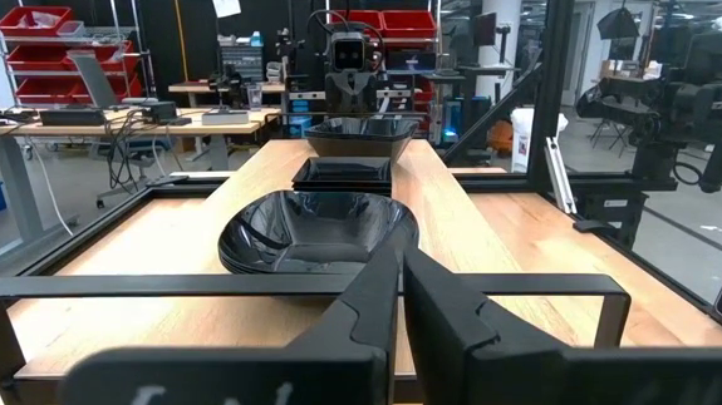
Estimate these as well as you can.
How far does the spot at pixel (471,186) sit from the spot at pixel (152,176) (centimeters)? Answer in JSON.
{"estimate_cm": 315.3}

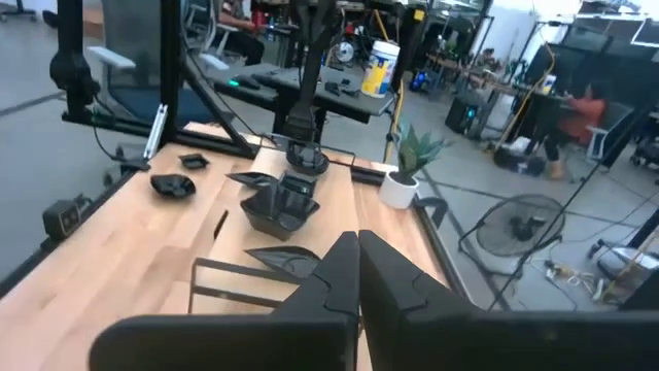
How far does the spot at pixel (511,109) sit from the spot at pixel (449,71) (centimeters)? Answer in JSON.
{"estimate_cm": 135.4}

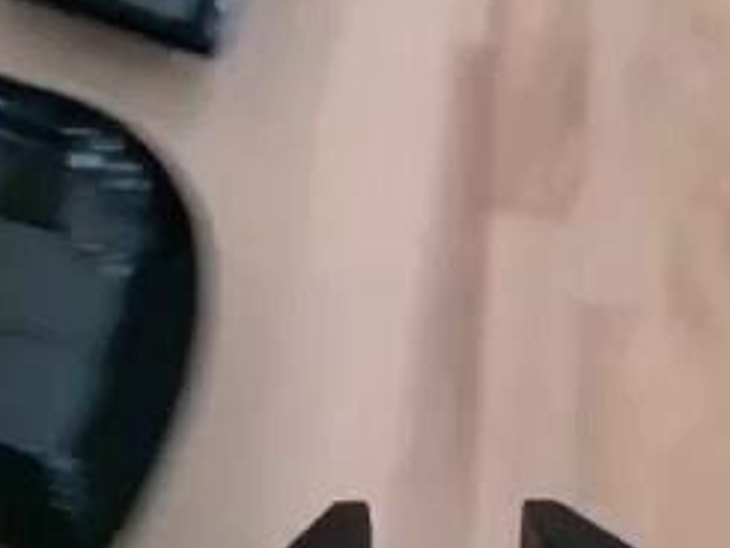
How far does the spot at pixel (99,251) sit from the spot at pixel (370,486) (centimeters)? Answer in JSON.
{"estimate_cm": 8.0}

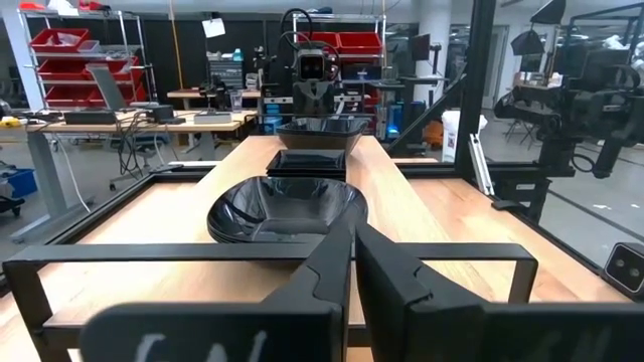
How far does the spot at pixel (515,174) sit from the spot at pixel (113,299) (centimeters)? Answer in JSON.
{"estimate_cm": 85.0}

